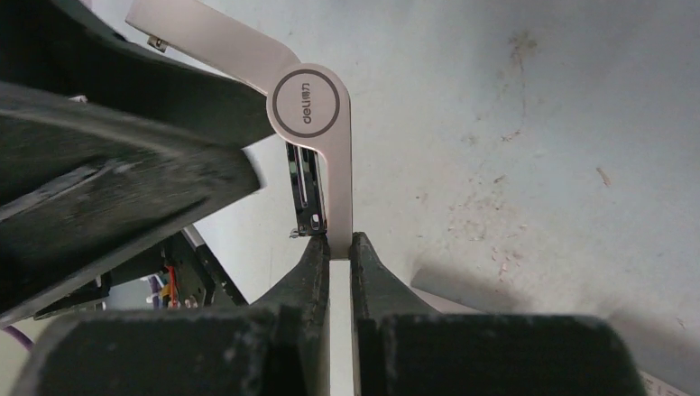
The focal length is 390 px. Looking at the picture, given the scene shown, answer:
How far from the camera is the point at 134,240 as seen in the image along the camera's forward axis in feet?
0.336

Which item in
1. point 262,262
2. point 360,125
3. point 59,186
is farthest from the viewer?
point 262,262

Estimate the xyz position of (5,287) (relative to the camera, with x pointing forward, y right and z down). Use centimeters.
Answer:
(10.0, -9.1, 2.4)

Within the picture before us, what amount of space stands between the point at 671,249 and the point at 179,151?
0.154 m

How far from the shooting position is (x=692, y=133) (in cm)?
11.9

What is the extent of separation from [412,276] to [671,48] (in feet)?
0.455

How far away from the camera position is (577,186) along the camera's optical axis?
0.470ft

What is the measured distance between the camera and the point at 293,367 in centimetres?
5.0

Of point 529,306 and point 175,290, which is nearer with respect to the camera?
point 529,306

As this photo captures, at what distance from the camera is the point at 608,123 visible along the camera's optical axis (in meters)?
0.133

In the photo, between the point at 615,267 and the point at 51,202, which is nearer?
the point at 51,202

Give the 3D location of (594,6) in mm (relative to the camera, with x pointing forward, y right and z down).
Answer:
(129, 82, -64)

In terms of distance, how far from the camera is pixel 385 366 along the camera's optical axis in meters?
0.041

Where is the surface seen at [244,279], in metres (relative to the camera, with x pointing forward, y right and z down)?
(0.328, -0.089, 0.069)

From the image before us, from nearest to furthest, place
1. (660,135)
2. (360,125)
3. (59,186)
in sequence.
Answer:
(59,186), (660,135), (360,125)

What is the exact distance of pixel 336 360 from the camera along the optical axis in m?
0.262

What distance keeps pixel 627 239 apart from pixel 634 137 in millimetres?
35

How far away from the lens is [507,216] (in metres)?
0.163

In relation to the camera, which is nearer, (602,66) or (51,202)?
(51,202)

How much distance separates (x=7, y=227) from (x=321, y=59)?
16.5 cm

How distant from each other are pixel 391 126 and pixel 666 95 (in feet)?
0.353

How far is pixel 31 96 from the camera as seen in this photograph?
0.284 feet
